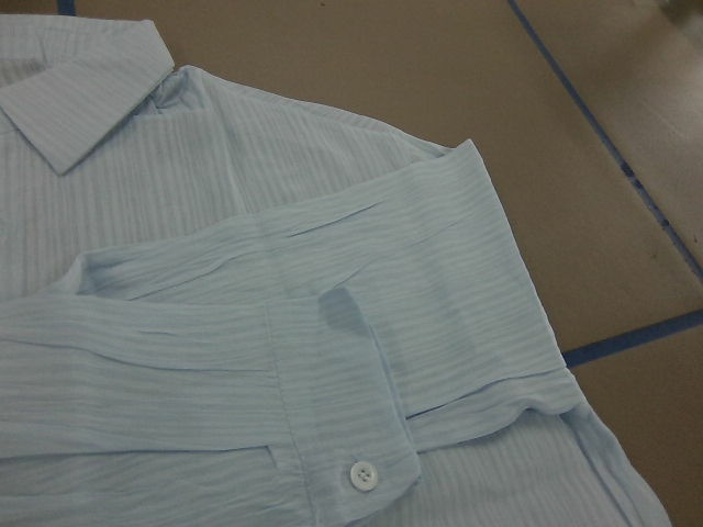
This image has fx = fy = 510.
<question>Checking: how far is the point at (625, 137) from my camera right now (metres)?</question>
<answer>0.448 m</answer>
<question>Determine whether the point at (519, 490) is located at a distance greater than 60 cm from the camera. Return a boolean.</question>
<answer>False</answer>
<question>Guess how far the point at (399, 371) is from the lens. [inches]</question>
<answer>10.4 in</answer>
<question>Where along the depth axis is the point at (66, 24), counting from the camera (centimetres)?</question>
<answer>31.6 cm</answer>
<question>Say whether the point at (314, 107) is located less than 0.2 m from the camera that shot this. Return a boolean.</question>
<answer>False</answer>
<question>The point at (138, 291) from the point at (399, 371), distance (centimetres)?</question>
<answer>13.5 cm</answer>
